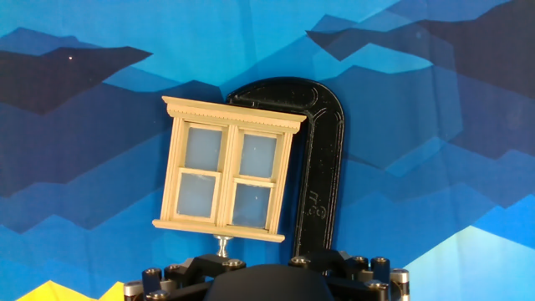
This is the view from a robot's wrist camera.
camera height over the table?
44.3 centimeters.
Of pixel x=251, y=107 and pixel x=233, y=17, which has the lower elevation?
Pixel x=233, y=17.
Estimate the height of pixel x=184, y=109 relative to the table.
1.9 centimeters.
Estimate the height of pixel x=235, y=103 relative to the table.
2.6 centimeters.
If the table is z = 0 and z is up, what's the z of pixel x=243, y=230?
1.6 centimeters.
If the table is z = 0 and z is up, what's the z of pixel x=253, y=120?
1.9 centimeters.
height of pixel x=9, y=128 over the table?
0.0 centimeters.
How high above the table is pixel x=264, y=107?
2.0 centimeters.
